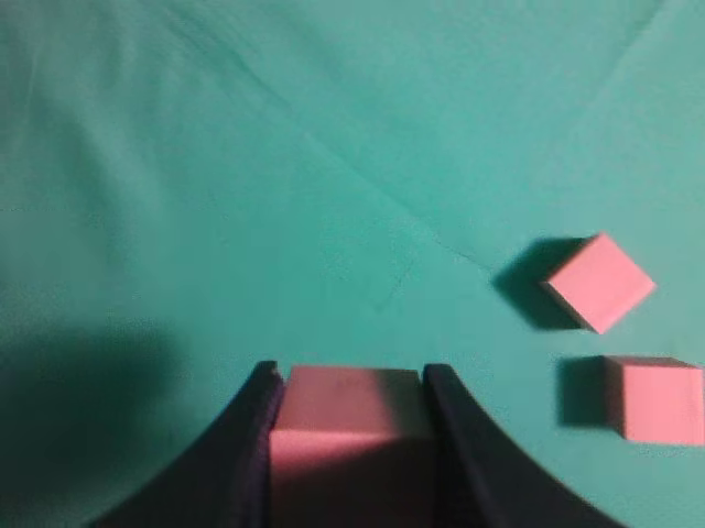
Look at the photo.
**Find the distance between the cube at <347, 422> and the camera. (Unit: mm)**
100 mm

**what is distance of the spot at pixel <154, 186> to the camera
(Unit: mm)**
286 mm

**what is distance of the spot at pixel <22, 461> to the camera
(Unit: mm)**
292 mm

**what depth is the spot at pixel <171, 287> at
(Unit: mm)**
280 mm

